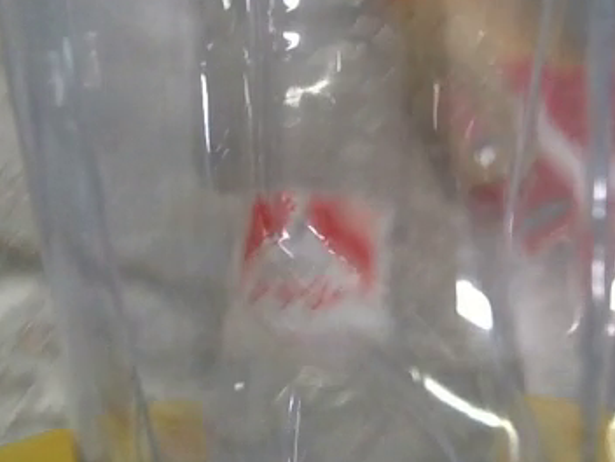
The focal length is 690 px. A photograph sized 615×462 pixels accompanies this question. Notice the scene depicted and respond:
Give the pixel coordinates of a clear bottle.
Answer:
(329, 107)

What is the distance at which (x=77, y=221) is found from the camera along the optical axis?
27.1cm

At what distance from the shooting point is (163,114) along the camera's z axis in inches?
11.44

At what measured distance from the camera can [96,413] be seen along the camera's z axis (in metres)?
0.26

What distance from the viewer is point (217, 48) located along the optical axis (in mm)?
298

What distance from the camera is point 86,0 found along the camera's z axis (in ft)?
0.96

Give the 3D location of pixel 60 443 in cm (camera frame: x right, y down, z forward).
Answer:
(-2.7, 2.3, 7.9)

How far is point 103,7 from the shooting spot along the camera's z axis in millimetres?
294

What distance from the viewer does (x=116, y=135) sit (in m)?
0.28

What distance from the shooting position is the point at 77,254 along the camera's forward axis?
0.27 meters
